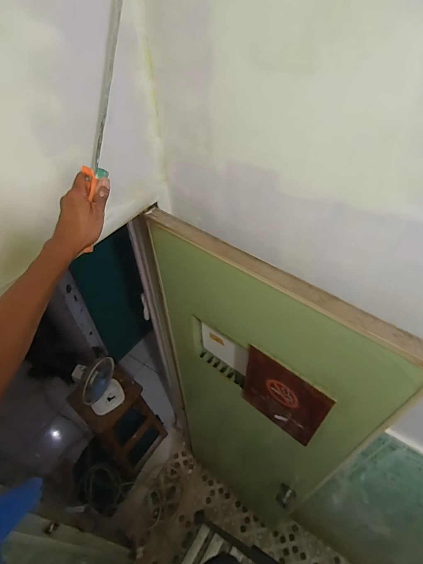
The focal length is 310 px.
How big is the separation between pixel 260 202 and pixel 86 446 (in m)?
2.428

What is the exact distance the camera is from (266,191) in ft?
1.940

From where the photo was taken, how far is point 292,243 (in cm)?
62.0

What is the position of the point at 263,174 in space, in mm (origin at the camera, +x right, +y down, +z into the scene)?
(98, -202, 574)

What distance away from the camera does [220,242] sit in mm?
631

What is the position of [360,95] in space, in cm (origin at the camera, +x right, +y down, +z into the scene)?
(20.6, -25.8, 42.3)

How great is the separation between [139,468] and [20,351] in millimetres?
2144

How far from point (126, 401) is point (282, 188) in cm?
148.9

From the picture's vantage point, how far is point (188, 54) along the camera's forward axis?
51.2cm

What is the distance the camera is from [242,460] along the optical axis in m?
2.179

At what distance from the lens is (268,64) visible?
18.19 inches

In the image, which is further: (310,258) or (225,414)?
(225,414)

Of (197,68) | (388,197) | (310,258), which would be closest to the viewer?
(388,197)

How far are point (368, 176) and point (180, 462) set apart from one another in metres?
2.262

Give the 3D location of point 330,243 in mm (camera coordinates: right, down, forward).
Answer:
(223, -73, 575)

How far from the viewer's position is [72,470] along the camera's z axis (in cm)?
222.1

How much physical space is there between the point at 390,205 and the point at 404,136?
0.098 m

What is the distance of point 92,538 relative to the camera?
117.5 centimetres

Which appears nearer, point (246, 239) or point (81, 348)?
point (246, 239)

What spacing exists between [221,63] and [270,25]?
91 mm

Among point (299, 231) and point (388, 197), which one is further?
point (299, 231)

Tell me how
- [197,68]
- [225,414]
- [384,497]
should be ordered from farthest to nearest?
[225,414] > [384,497] > [197,68]

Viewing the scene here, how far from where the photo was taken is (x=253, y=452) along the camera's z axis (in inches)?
85.51
